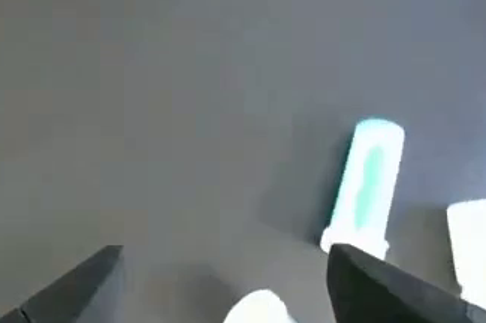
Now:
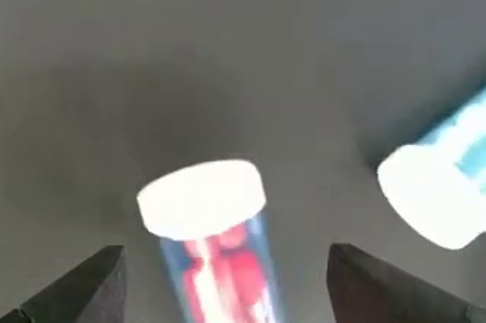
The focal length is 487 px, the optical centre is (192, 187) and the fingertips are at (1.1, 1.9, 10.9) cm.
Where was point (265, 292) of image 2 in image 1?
out of view
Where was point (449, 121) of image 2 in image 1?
[337, 195]
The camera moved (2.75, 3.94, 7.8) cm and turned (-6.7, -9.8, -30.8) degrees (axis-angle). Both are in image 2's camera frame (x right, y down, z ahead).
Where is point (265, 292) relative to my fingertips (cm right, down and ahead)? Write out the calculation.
In image 1: out of view, so can't triangulate
Estimated depth ~ 11.1 cm
Right of the camera = (x - centre x) * depth / focal length = (265 - 192) * 11.1 / 487 = 1.7 cm
Down from the camera = (y - centre y) * depth / focal length = (292 - 187) * 11.1 / 487 = 2.4 cm
From the fingertips = (right, down, depth) - fingertips = (1.7, 2.4, 11.1) - (1.1, 1.9, 10.9) = (0.6, 0.5, 0.2) cm
Between the fingers? yes
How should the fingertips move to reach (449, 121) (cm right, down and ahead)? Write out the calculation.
In image 1: (337, 195)
Lens distortion: small
With the camera's turn undone = (337, 195) rotated by (6.7, 9.8, 30.8) degrees = (417, 240)
Disparity in y = 240 - 121 = 119 px
Pixels from centre = 240 - 187 = 53 px
Depth = (focal length * move down - pixels from centre * move ahead) / disparity = (487 * 3.94 - 53 * 7.8) / 119 = (1918.78 - 413.4) / 119 = 1505.38 / 119 = 12.7 cm
Right of the camera = (x - centre x) * depth / focal length = (449 - 192) * 12.7 / 487 = 6.7 cm
Down from the camera = (y - centre y) * depth / focal length = (121 - 187) * 12.7 / 487 = -1.7 cm
From the fingertips = (right, down, depth) - fingertips = (6.7, -1.7, 12.7) - (1.1, 1.9, 10.9) = (5.6, -3.6, 1.8) cm
Between the fingers? no
